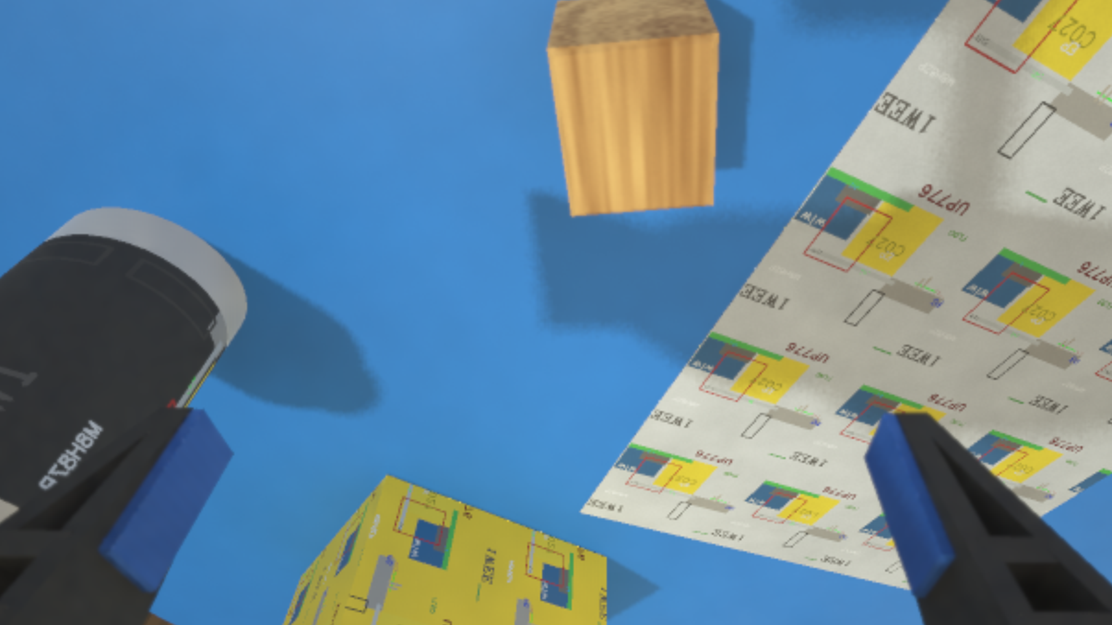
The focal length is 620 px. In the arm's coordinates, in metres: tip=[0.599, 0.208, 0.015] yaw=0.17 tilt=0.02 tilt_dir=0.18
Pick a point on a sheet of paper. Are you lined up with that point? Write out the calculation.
Sheet of paper: pixel (1011, 235)
Where the gripper would land: (568, 183)
Error right in the picture ~ 0.134 m
Error up in the picture ~ -0.036 m
Picture right, in the arm's axes = (cos(yaw), sin(yaw)) = (cos(0.17), sin(0.17)) = (0.986, 0.169)
Picture up, in the arm's axes = (-sin(yaw), cos(yaw)) = (-0.169, 0.986)
Move = error right * picture right + error up * picture up = 0.134 * (0.986, 0.169) + (-0.036) * (-0.169, 0.986) = (0.138, -0.013) m
Target = tip + move = (0.599, 0.208) + (0.138, -0.013) = (0.737, 0.195) m
Length of the move = sqrt(0.138**2 + (-0.013)**2) = 0.139 m
Lined up (within 0.02 m)? 0.139 >= 0.02, so no
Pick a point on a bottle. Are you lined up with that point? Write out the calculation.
Bottle: pixel (80, 354)
Where the gripper would land: (568, 183)
Error right in the picture ~ -0.119 m
Error up in the picture ~ -0.034 m
Picture right, in the arm's axes = (cos(yaw), sin(yaw)) = (cos(0.17), sin(0.17)) = (0.986, 0.169)
Picture up, in the arm's axes = (-sin(yaw), cos(yaw)) = (-0.169, 0.986)
Move = error right * picture right + error up * picture up = -0.119 * (0.986, 0.169) + (-0.034) * (-0.169, 0.986) = (-0.112, -0.054) m
Target = tip + move = (0.599, 0.208) + (-0.112, -0.054) = (0.487, 0.154) m
Length of the move = sqrt((-0.112)**2 + (-0.054)**2) = 0.124 m
Lined up (within 0.02 m)? 0.124 >= 0.02, so no
